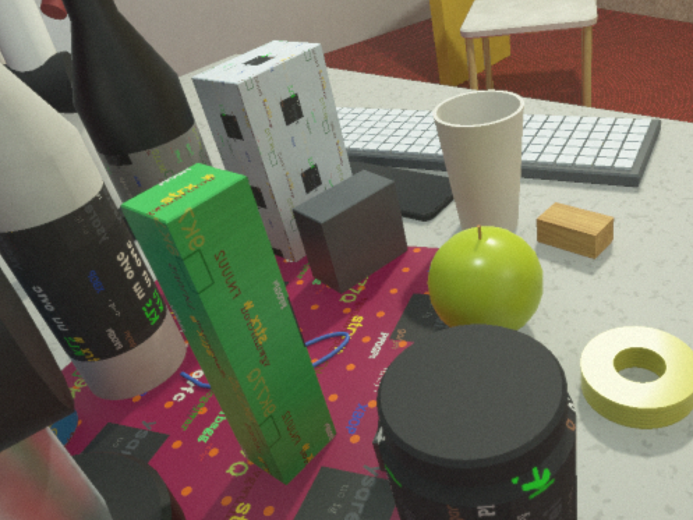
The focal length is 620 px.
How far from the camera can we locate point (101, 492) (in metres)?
0.370

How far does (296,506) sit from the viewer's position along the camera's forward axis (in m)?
0.371

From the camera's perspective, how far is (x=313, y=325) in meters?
0.508

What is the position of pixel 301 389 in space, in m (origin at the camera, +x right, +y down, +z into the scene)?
(-0.025, 0.077, 0.372)

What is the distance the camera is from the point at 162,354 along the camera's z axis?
487mm

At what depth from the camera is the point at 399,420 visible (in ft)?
0.754

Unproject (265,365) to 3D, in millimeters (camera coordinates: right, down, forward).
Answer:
(-43, 58, 346)

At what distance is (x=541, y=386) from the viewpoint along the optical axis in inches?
8.91

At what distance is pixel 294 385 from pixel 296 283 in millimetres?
203

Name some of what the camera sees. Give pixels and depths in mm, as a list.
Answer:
- keyboard (543, 145): 645 mm
- box (234, 312): 321 mm
- cup (483, 155): 499 mm
- block (575, 230): 497 mm

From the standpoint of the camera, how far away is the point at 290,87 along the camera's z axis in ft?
1.760

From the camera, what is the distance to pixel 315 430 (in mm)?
391

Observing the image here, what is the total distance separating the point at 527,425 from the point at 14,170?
1.069ft

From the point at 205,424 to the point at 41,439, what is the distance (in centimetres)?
14.8
